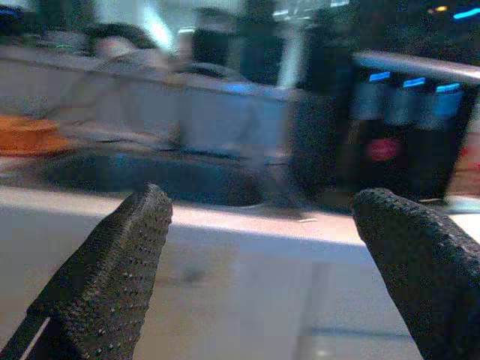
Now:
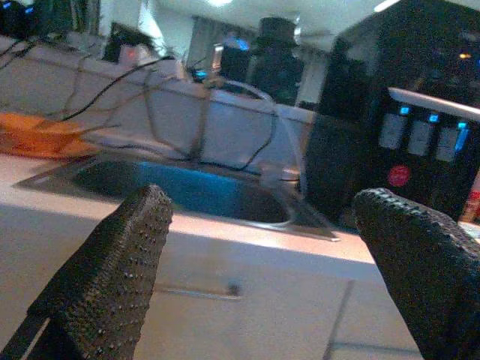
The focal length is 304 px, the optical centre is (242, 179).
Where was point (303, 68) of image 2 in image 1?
[284, 46]
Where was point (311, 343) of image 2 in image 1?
[286, 328]
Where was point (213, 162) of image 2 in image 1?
[195, 150]
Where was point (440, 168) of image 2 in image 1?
[423, 137]
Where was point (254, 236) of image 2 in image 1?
[215, 220]
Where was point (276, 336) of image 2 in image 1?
[247, 323]
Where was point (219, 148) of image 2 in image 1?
[202, 135]
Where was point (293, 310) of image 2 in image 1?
[262, 295]
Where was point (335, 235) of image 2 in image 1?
[312, 216]
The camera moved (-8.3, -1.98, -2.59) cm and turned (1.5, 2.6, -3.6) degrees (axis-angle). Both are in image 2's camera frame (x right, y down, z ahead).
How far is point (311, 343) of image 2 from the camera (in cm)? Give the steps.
In image 1: (286, 328)
Lens distortion: small
With the camera's turn undone = (286, 328) rotated by (-1.5, -2.6, 3.6) degrees = (263, 339)
Disparity in x = 263 - 311 = -48 px
Pixels from centre = 263 - 242 = 21 px
Depth = (focal length · move right - pixels from centre · move ahead) / disparity = (304 · (-8.3) - 21 · (-2.59)) / (-48) = (-2523.2 - (-54.39)) / (-48) = -2468.81 / (-48) = 51.4 cm
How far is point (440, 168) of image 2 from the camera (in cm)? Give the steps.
In image 1: (423, 137)
Lens distortion: small
With the camera's turn undone = (423, 137) rotated by (-1.5, -2.6, 3.6) degrees = (406, 157)
Disparity in x = 406 - 440 = -34 px
Pixels from centre = 406 - 242 = 164 px
Depth = (focal length · move right - pixels from centre · move ahead) / disparity = (304 · (-8.3) - 164 · (-2.59)) / (-34) = (-2523.2 - (-424.76)) / (-34) = -2098.44 / (-34) = 61.7 cm
